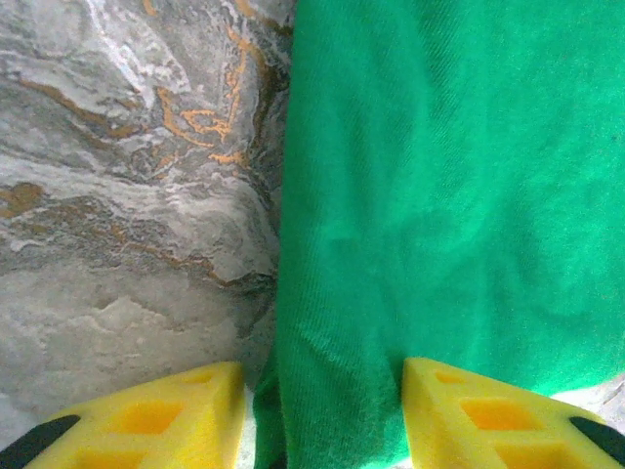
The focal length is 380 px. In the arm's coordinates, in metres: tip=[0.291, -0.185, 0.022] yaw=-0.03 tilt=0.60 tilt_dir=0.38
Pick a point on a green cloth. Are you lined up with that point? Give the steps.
Green cloth: at (452, 234)
Going straight down, the gripper lands at: (322, 379)
Gap right in the image: about 0.046 m
Gap up in the image: about 0.030 m
Image right, in the arm's axes = (cos(yaw), sin(yaw)) = (cos(-0.03), sin(-0.03)) = (1.000, -0.030)
Image up, in the arm's axes = (-sin(yaw), cos(yaw)) = (0.030, 1.000)
Move = gap right * image right + gap up * image up = 0.046 * (1.000, -0.030) + 0.030 * (0.030, 1.000) = (0.047, 0.029) m
Goal = tip + move = (0.291, -0.185) + (0.047, 0.029) = (0.338, -0.156) m
Length of the move = sqrt(0.047^2 + 0.029^2) = 0.055 m
Lined up (within 0.02 m)? 0.055 >= 0.02, so no
